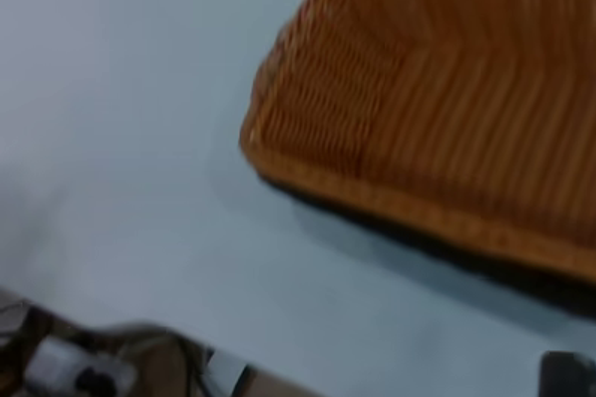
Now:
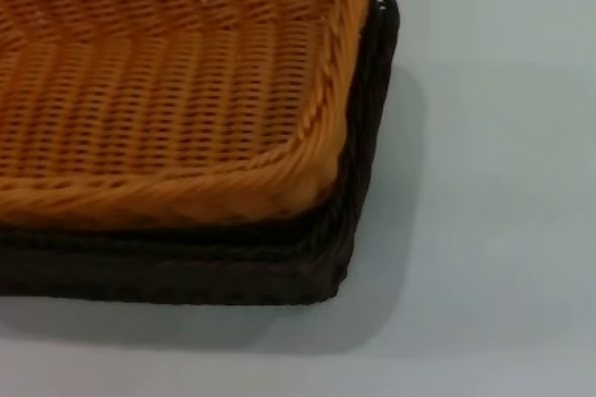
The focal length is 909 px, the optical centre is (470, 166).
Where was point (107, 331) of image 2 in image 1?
[451, 300]
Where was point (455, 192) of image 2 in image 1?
out of view
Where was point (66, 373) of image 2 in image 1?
[418, 324]
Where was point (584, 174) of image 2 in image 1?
out of view
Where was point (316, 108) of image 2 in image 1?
out of view
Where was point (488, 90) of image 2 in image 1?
out of view
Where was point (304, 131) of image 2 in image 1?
out of view
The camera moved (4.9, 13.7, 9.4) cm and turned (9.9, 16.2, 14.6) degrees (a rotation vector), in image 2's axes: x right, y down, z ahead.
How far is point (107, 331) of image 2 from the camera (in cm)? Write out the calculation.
Match in image 1: (451, 300)
Lens distortion: small
Corrected for the turn = (451, 300) rotated by (-9.9, -16.2, -14.6) degrees = (241, 510)
Disparity in y = 510 - 331 = 179 px
Pixels from centre = 510 - 166 = 344 px
Depth = (focal length × move down - pixels from centre × move ahead) / disparity = (909 × 13.7 - 344 × 9.4) / 179 = (12453.3 - 3233.6) / 179 = 9219.7 / 179 = 51.5 cm
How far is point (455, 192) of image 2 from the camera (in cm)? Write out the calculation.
Match in image 1: out of view, so can't triangulate
Depth ≈ 55.1 cm
